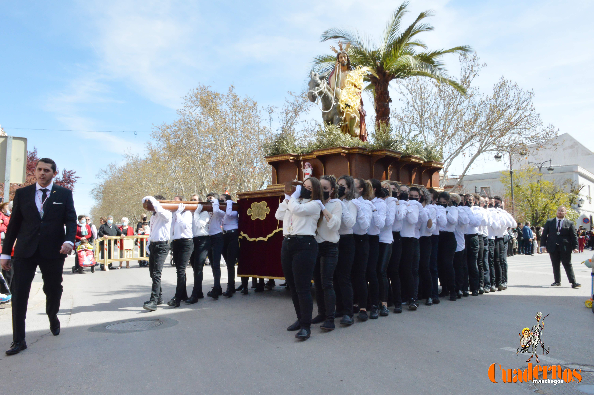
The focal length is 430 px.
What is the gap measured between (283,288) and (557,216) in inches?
263

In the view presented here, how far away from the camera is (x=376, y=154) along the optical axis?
841cm

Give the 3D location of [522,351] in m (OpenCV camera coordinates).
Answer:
(2.31, 1.58, 4.41)

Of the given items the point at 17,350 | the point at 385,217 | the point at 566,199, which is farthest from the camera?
the point at 566,199

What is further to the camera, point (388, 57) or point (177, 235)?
point (388, 57)

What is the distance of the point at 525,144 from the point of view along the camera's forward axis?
2091cm

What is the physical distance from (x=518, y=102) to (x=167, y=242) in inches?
765

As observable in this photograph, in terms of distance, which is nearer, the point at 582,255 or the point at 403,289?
the point at 403,289

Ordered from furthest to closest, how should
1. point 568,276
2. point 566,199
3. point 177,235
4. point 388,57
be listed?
point 566,199, point 388,57, point 568,276, point 177,235

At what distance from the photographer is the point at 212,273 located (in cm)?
1135

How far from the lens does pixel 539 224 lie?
39.5 m

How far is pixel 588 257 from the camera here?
21203 mm

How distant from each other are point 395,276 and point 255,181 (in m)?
18.1

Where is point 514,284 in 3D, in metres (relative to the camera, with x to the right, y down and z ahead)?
(5.19, 2.08, 10.27)

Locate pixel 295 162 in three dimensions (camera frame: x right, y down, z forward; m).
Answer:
(-0.02, -0.71, 8.64)

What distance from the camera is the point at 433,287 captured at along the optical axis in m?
7.53

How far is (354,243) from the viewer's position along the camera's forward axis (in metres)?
5.82

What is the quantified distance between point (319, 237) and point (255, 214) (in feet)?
10.3

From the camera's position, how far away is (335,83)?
9.41 m

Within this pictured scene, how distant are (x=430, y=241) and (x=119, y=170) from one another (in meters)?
46.9

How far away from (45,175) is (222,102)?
63.3ft

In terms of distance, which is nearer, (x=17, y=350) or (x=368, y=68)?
(x=17, y=350)

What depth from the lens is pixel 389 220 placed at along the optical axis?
251 inches
